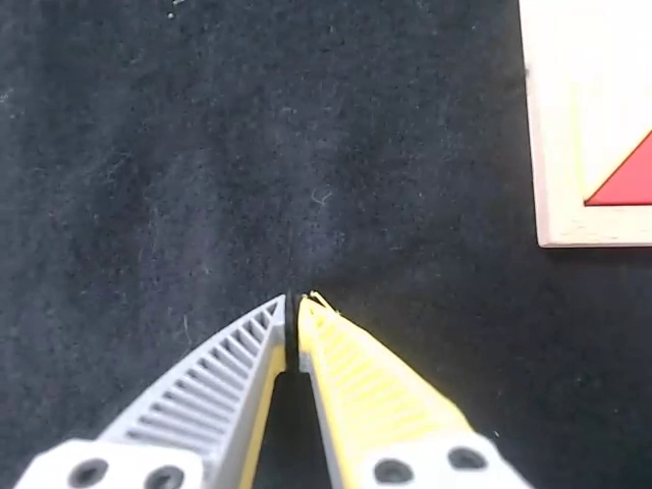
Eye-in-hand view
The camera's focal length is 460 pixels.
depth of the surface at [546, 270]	13.2 centimetres.
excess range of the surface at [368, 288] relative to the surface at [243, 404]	4.2 centimetres.
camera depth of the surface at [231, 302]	13.2 centimetres.
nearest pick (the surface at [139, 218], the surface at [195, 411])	The surface at [195, 411].
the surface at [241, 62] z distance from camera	14.1 centimetres.
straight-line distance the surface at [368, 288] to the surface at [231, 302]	3.9 centimetres.
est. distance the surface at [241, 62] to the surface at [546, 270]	10.8 centimetres.
